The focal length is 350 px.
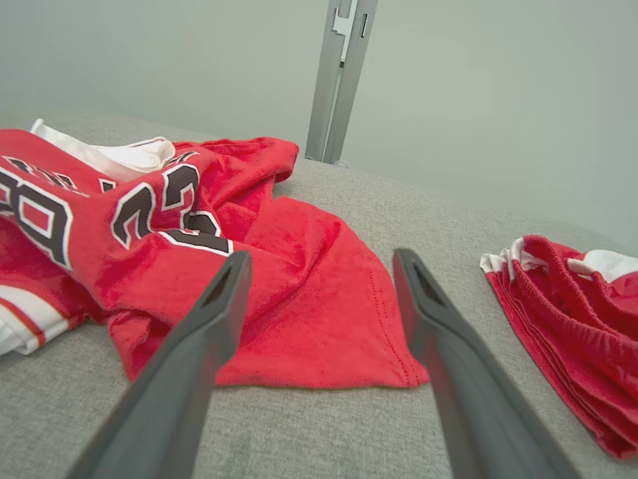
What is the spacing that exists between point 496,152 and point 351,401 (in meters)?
0.62

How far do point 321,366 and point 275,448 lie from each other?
0.147ft

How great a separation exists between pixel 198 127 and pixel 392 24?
421 millimetres

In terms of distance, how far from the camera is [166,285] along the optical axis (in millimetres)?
163

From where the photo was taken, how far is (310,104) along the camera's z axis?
0.66 metres

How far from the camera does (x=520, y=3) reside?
525 millimetres

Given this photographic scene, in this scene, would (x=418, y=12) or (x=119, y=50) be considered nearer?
(x=418, y=12)

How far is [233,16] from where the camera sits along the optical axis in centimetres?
59.0

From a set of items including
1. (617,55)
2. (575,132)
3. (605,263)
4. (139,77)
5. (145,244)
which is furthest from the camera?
(139,77)

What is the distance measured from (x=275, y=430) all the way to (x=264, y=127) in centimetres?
62.6

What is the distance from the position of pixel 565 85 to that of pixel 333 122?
1.295 ft

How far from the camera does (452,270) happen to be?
11.18 inches

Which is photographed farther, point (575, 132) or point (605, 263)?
point (575, 132)

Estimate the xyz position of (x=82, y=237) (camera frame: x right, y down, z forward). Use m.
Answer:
(-0.105, -0.001, 0.150)

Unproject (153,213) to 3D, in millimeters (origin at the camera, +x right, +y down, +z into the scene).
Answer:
(-92, -14, 190)

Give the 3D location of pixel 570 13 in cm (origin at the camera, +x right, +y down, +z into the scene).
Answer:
(38.3, -34.5, 52.0)

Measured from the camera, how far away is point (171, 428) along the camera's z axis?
0.196 feet

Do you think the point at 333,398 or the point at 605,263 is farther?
the point at 605,263

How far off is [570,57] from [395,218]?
1.580ft

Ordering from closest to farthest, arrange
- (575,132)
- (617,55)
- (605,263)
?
(605,263) → (617,55) → (575,132)

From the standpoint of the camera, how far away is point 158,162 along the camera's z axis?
0.864 feet

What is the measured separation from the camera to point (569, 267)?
25.8cm

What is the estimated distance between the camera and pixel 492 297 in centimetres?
26.7
